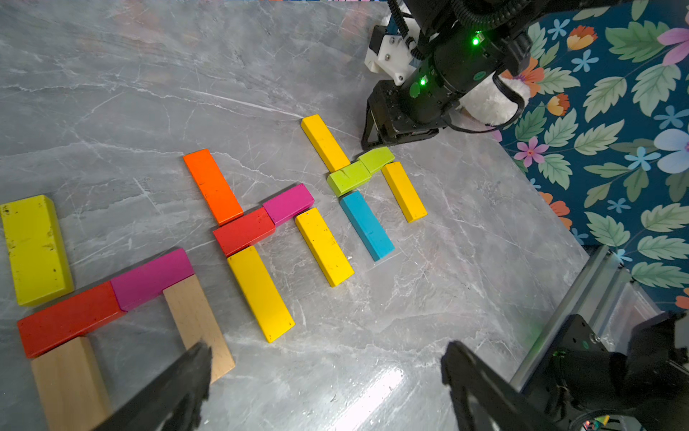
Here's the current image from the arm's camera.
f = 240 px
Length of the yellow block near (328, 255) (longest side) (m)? 0.090 m
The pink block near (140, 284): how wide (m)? 0.031 m
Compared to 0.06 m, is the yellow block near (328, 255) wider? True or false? false
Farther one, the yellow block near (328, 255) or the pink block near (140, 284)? the yellow block
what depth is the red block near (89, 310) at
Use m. 0.200 m
